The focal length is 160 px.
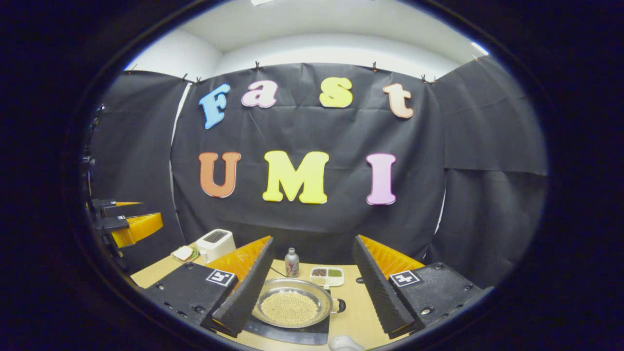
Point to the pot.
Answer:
[291,308]

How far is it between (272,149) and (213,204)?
55.5 cm

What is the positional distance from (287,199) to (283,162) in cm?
22.8

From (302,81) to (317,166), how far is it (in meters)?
0.646

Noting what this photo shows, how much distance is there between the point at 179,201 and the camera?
0.863 metres

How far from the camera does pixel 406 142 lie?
751 millimetres

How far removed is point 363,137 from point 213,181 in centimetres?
94.5

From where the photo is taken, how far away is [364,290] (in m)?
0.481

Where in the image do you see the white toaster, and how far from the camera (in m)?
(215, 243), 0.567 m

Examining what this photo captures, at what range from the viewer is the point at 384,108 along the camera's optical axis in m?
0.784

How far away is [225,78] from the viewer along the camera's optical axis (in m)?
0.857

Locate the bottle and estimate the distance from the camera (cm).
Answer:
[291,262], 57.8 cm

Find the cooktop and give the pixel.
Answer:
(287, 334)

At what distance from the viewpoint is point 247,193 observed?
2.748 ft

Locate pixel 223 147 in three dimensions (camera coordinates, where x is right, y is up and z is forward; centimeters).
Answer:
(-55.7, 22.2, 84.6)

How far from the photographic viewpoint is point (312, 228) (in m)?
0.824

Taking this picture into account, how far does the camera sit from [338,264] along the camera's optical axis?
0.823 meters

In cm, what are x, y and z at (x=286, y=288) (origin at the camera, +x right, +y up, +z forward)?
(-10.5, -48.8, 46.8)
